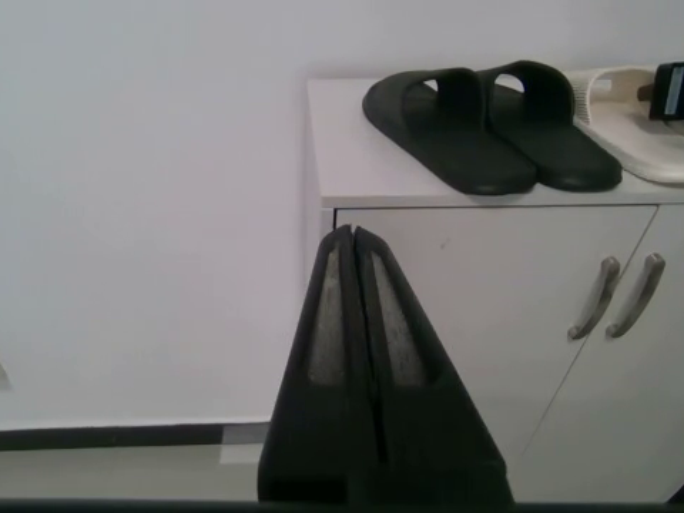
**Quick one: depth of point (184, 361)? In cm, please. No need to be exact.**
75 centimeters

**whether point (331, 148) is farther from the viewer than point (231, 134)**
No

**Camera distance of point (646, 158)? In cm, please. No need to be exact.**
35 centimeters

